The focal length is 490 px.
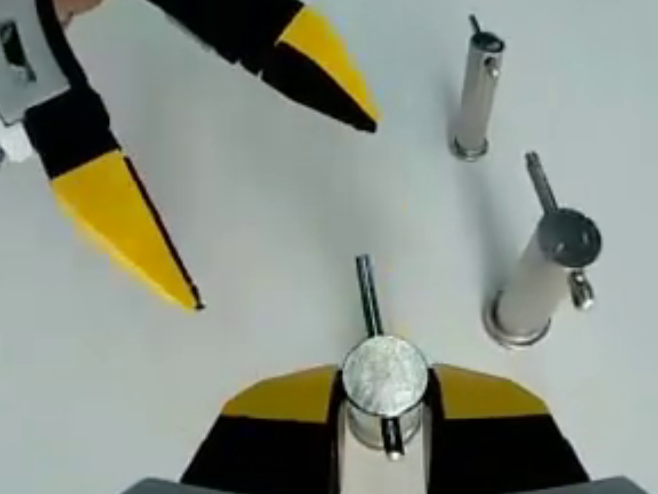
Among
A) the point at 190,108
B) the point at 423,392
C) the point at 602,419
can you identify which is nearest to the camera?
the point at 423,392

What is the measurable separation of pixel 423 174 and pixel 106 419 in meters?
0.170

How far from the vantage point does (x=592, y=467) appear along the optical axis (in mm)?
142

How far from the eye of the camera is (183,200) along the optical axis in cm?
21.3

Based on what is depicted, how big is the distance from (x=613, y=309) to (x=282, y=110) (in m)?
0.181

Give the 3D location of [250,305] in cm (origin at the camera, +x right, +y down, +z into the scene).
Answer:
(-3.1, 2.3, 18.6)

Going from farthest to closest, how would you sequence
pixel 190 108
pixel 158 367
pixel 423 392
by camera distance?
pixel 190 108, pixel 158 367, pixel 423 392

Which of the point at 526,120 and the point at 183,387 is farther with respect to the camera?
the point at 526,120

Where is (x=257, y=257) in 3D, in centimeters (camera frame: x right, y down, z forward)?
(-2.9, 0.5, 19.7)

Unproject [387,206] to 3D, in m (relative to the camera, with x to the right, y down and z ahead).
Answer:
(0.025, -0.017, 0.203)

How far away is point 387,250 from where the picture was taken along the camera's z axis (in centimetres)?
19.3

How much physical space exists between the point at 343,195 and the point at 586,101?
0.465 ft

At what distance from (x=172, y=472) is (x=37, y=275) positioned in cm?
11.1

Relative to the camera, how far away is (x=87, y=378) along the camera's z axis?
0.174 metres

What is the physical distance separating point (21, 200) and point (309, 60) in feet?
0.589

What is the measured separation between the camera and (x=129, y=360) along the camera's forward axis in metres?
0.177

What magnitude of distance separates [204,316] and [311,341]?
0.044 metres

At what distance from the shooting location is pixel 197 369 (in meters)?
0.175

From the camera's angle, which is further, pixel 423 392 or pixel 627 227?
pixel 627 227

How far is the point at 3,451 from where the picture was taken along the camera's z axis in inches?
6.18

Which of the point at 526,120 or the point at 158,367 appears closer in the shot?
the point at 158,367

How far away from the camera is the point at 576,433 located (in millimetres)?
149

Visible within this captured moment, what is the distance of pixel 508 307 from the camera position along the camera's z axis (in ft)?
0.507
